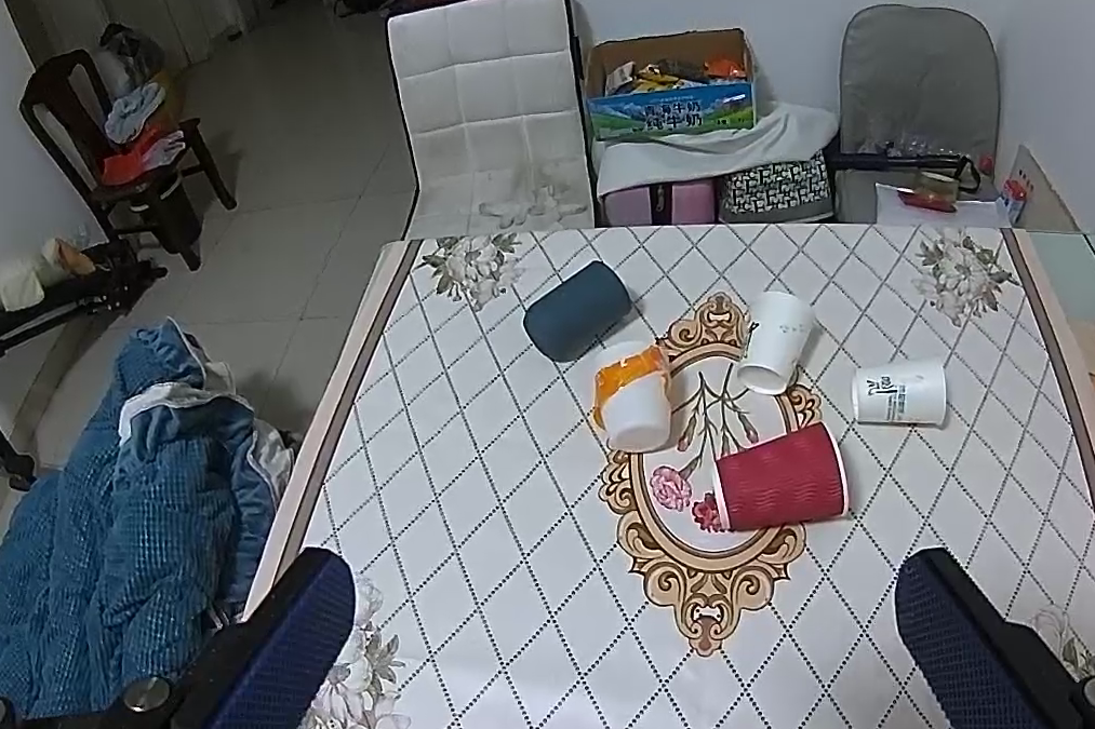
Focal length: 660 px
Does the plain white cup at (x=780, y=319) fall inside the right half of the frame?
yes
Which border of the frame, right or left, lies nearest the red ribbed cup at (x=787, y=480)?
right
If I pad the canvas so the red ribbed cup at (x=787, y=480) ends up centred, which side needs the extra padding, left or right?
right
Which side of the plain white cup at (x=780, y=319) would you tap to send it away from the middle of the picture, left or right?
left
